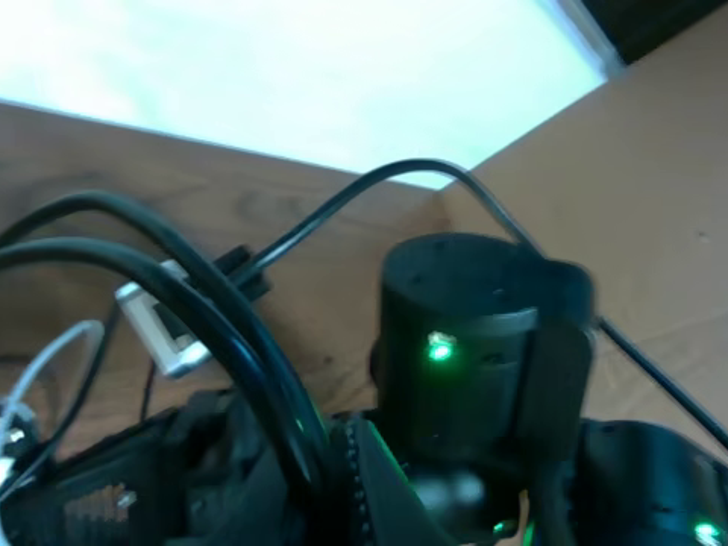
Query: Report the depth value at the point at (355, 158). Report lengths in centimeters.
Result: That's 77.9 cm.
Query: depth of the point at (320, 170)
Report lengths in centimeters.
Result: I'd estimate 75.8 cm.
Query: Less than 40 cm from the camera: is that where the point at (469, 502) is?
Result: yes
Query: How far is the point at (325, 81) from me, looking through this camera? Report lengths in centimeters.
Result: It's 57.0 cm away.
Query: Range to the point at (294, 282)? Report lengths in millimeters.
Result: 605 mm from the camera.
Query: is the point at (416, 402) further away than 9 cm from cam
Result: yes
